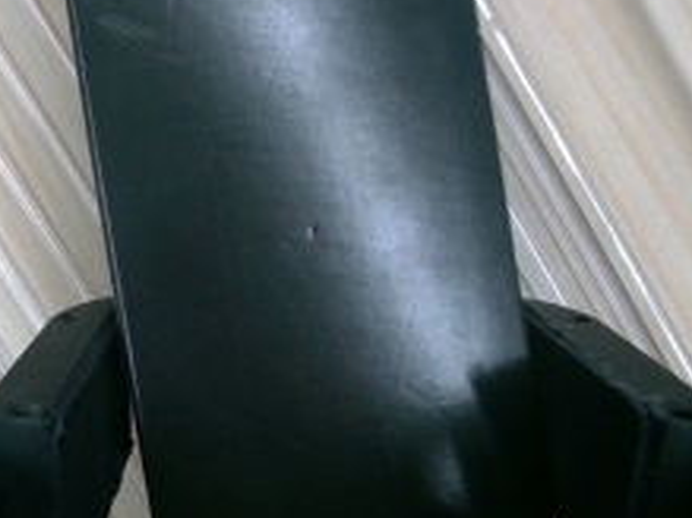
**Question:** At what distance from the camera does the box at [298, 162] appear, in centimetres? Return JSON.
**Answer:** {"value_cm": 7.6}

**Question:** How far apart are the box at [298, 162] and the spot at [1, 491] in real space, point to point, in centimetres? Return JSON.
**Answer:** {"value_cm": 4.6}

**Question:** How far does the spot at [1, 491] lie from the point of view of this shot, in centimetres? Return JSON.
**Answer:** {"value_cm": 6.2}

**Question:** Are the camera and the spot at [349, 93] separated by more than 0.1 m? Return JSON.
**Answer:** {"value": false}

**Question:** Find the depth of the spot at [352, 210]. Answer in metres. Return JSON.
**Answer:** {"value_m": 0.077}

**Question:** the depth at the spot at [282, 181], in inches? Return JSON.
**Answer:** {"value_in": 3.0}

